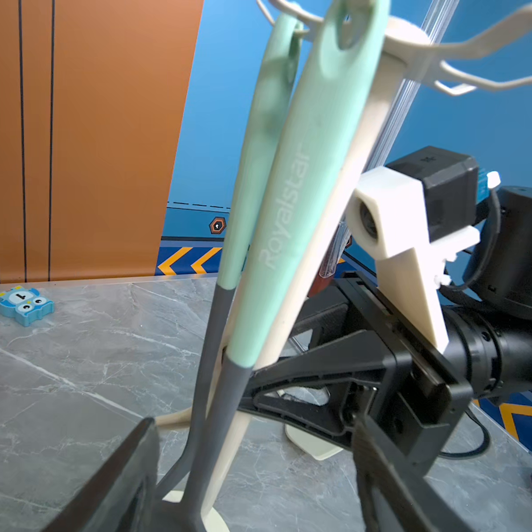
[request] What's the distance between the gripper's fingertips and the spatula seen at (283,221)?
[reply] About 2.5in.
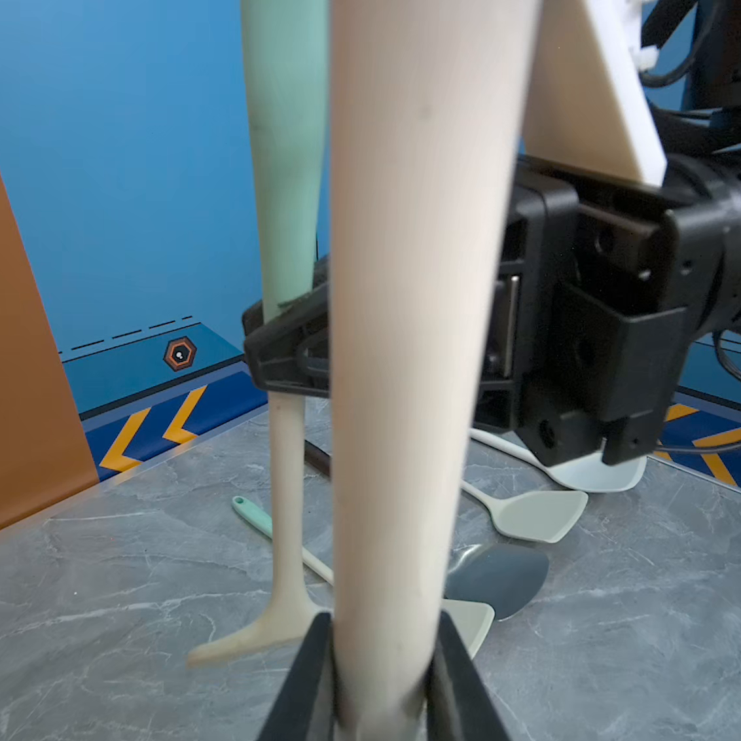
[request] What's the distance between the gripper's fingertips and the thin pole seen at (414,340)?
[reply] About 2.8in.
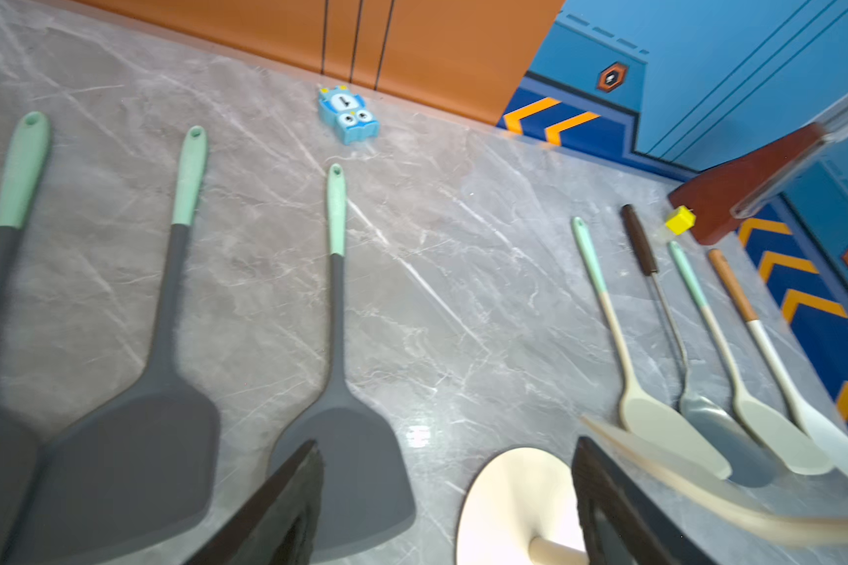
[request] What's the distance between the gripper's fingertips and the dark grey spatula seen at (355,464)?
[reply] About 6.7in.
